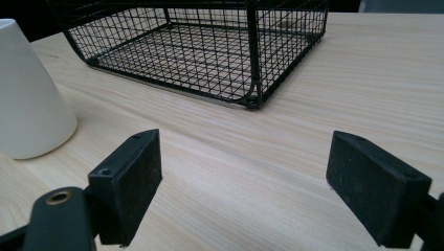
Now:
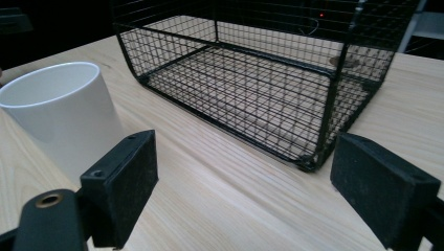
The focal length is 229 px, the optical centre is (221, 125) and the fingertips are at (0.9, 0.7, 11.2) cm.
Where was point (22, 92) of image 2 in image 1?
out of view
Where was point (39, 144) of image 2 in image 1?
out of view
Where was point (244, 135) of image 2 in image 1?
[190, 88]
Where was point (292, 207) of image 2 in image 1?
[239, 140]
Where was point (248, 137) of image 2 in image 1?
[194, 89]
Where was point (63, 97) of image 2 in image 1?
out of view
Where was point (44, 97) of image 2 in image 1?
out of view
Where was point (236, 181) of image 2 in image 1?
[183, 128]
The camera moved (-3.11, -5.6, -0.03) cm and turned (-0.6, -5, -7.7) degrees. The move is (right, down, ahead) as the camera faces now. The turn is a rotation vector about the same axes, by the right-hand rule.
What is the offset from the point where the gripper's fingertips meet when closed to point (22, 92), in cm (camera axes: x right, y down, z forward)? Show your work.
Match in image 1: out of view, so can't triangulate
Estimated depth ≈ 19.0 cm
Right of the camera ≈ -16.7 cm
Down from the camera ≈ -2.8 cm
From the fingertips = (right, down, depth) − fingertips = (-16.7, -2.8, 19.0) − (0.9, 0.7, 11.2) = (-17.6, -3.5, 7.8) cm
Between the fingers? no
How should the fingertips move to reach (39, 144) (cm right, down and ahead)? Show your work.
Match in image 1: out of view, so can't triangulate
Estimated depth ≈ 17.7 cm
Right of the camera ≈ -14.3 cm
Down from the camera ≈ 1.5 cm
From the fingertips = (right, down, depth) − fingertips = (-14.3, 1.5, 17.7) − (0.9, 0.7, 11.2) = (-15.2, 0.8, 6.5) cm
Between the fingers? no
